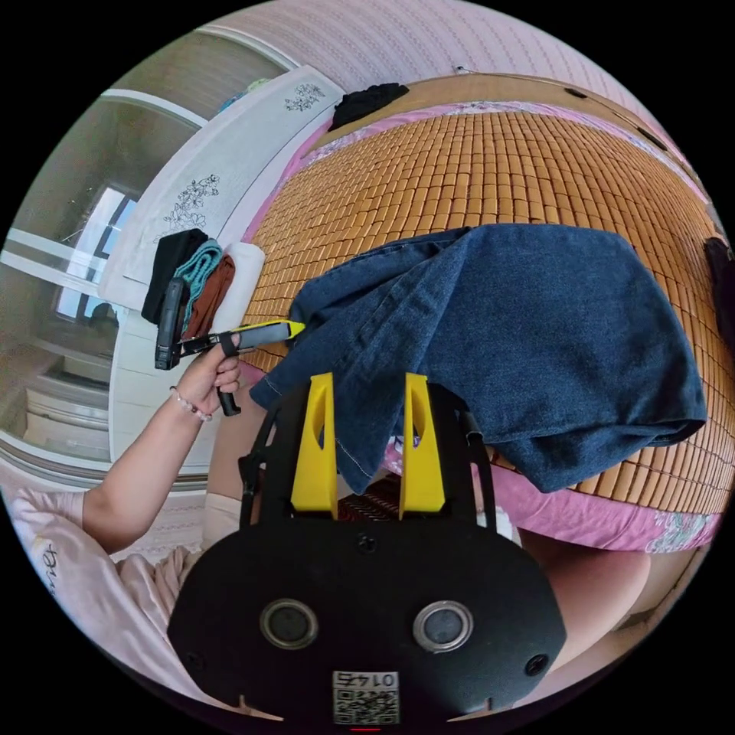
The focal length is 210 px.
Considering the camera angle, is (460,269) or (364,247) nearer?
(460,269)

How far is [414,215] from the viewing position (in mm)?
349

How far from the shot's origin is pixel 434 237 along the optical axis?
0.890ft

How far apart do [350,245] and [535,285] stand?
379 millimetres

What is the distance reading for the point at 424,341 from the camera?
0.223 m

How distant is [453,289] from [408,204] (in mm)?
296

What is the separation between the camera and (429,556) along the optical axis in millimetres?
41

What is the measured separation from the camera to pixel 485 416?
0.642 feet

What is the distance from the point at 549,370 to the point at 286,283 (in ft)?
1.966

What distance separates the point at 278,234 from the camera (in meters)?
0.667

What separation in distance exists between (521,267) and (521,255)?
0.057 ft

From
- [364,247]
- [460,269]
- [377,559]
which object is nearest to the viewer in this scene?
[377,559]

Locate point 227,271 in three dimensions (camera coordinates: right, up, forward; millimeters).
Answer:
(-441, 325, 540)

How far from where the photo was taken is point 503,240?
0.196 metres

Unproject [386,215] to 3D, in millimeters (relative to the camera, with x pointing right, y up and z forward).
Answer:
(38, 348, 393)

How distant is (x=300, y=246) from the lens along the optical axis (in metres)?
0.544

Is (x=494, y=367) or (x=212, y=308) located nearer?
(x=494, y=367)

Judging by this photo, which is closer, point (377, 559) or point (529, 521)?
point (377, 559)

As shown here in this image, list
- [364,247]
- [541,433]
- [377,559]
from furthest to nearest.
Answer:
[364,247] > [541,433] > [377,559]

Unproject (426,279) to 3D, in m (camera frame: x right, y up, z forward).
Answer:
(0.064, 0.108, 0.223)

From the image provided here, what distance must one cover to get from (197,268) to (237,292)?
0.543 ft

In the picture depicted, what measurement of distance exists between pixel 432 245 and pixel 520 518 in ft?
1.239

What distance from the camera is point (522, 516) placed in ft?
0.628
